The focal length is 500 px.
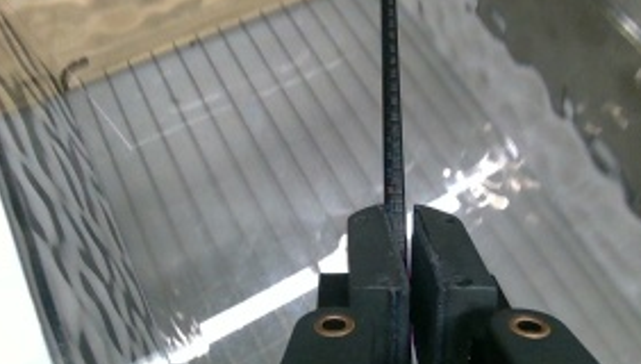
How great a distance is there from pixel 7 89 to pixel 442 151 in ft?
0.476

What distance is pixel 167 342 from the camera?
0.556 feet

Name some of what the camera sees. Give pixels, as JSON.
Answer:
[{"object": "black chopstick", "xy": [392, 114]}]

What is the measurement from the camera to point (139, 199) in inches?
7.62

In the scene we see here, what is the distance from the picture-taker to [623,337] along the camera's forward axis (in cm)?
16.1

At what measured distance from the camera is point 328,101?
20.9 centimetres

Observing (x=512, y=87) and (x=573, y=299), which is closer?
(x=573, y=299)

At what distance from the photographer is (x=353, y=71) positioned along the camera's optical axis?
0.703 ft

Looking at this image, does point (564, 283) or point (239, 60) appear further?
point (239, 60)

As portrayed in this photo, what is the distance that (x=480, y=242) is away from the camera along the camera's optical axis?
178mm

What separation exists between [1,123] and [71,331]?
2.21 inches

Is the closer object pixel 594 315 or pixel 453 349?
pixel 453 349

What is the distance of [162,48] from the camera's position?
0.225 metres

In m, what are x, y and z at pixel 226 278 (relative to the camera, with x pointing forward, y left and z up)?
(0.178, 0.033, -0.035)

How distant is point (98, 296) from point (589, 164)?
179 millimetres

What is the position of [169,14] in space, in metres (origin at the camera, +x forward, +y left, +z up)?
(0.221, 0.064, 0.071)

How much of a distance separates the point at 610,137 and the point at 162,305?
17.7 cm

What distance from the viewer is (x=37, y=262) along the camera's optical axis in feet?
0.339
